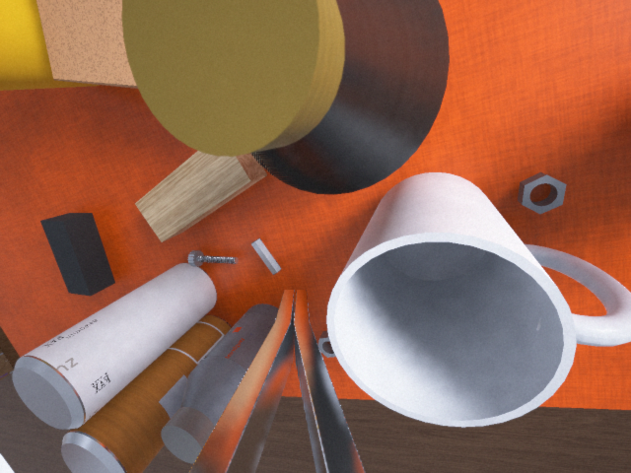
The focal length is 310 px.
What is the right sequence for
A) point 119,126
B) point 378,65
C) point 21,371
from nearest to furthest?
point 378,65, point 21,371, point 119,126

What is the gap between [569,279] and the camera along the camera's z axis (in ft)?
0.62

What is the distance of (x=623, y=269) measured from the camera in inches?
7.05

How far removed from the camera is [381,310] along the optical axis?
16.7cm

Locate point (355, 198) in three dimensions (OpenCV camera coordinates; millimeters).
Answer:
(28, -27, 215)

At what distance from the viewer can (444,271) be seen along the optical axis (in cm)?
20.9

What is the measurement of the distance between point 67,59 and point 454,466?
5.799 feet

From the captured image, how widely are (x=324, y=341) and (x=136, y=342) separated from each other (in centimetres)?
13.8

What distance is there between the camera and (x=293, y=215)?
0.23 m

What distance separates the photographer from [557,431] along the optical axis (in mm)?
1126

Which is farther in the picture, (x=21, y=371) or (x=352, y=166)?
(x=21, y=371)

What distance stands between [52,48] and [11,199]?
0.841 feet

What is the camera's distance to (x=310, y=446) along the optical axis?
5.247ft

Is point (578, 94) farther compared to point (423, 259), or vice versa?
point (423, 259)

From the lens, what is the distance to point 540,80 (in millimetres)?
162

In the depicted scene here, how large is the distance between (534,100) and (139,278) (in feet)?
1.17

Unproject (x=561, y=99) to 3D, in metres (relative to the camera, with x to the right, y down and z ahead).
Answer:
(0.129, -0.072, 0.162)
